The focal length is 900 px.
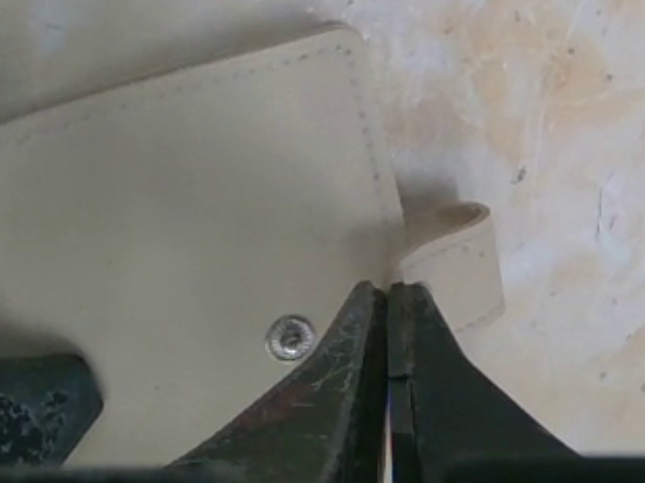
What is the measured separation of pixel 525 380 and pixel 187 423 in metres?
0.08

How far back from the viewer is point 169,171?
0.15 m

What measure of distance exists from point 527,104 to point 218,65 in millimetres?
67

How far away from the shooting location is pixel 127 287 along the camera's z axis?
15.3 cm

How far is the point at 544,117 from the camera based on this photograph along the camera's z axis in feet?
0.59

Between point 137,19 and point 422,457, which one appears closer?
point 422,457

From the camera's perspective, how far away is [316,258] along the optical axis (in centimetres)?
16.0

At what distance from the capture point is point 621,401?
0.21 meters

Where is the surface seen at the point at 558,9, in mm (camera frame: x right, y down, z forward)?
(47, -47, 173)

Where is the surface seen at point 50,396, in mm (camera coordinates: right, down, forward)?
(-42, 24, 147)

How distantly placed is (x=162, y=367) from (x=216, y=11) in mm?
63

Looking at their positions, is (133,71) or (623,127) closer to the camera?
(133,71)

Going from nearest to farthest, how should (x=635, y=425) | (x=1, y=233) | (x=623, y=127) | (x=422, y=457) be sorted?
1. (x=422, y=457)
2. (x=1, y=233)
3. (x=623, y=127)
4. (x=635, y=425)

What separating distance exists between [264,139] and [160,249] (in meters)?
0.03

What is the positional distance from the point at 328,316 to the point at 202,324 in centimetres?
2.2

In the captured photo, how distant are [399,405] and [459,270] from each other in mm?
71

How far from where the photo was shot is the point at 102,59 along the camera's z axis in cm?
15.7

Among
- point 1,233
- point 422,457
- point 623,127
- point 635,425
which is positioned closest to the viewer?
point 422,457

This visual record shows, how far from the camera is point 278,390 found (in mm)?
99

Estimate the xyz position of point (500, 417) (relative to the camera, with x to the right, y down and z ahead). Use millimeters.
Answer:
(18, 17, 88)

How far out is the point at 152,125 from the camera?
0.474ft

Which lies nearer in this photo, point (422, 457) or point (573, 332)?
point (422, 457)

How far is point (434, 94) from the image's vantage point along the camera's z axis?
173 mm
